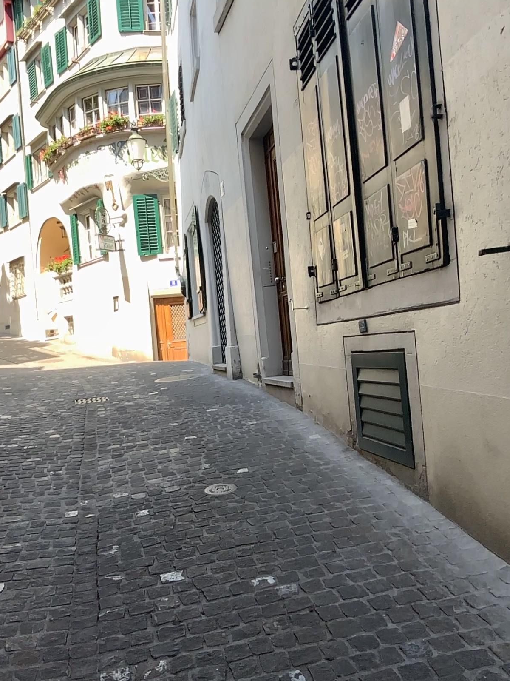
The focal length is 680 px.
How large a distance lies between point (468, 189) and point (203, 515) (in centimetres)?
209

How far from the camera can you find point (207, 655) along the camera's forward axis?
2.30 meters

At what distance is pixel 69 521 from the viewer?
364 centimetres

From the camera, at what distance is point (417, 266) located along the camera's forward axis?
3336 mm

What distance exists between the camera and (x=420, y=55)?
9.87 ft

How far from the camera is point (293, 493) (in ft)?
12.5

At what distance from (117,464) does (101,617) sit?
2112 millimetres

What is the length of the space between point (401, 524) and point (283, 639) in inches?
41.9

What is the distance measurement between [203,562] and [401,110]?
230 cm

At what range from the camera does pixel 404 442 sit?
12.2 ft

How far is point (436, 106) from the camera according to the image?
9.59 feet

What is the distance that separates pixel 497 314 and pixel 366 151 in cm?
156

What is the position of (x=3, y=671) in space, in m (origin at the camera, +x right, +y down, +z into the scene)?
(-0.85, 1.12, 2.29)

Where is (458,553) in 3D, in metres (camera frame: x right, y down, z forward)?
(0.86, 0.89, 2.87)

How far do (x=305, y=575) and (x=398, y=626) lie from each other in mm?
526

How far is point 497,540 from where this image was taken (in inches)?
111

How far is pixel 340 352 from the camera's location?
4.66 m

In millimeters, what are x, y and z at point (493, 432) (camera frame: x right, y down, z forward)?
(958, 369, 2747)
